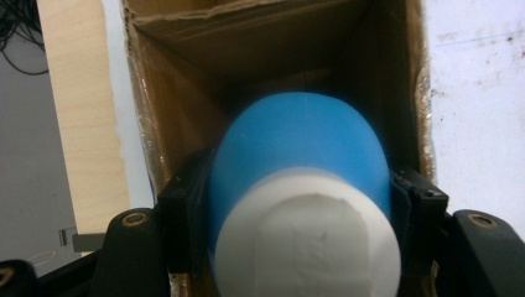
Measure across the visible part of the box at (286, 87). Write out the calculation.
True size ≈ 10.1 cm
Edge pixels: (136, 96), (427, 79)
Size in pixels = √((427 − 136)² + (96 − 79)²) = 291 px
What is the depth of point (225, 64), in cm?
16.3
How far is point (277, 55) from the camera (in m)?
0.167
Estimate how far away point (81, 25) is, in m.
0.288
